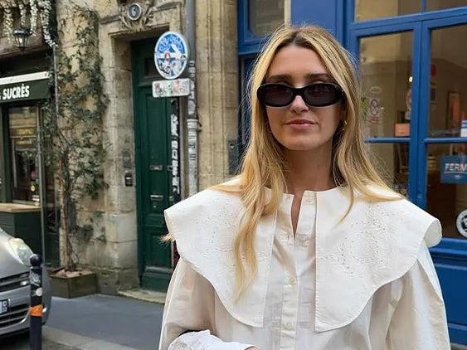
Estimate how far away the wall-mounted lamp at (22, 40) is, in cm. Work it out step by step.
Edge pixels: (21, 26), (21, 50)
Real span ~ 34.5 cm
Apparent span = 50 - 26 = 24 px
Focal length ~ 640 px
Distance from the camera = focal length * real span / apparent span = 640 * 34.5 / 24 = 920.0 cm
